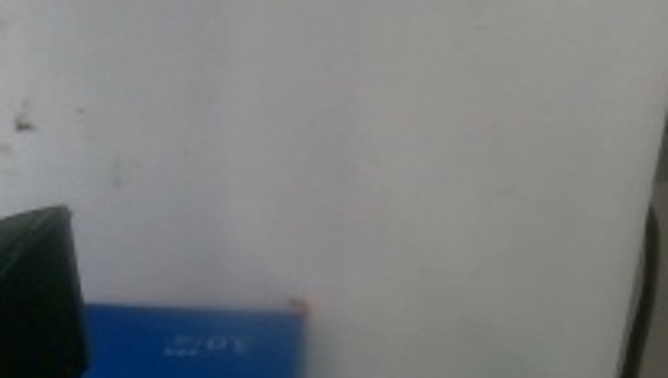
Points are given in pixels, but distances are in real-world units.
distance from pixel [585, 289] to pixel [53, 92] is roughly 9.3 in
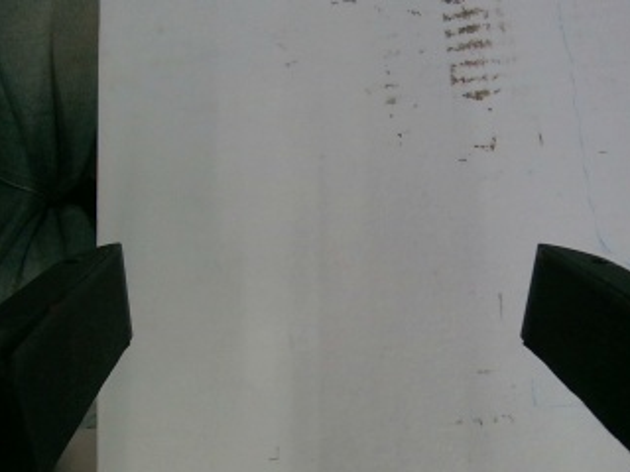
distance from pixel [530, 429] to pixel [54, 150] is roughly 17.9 in
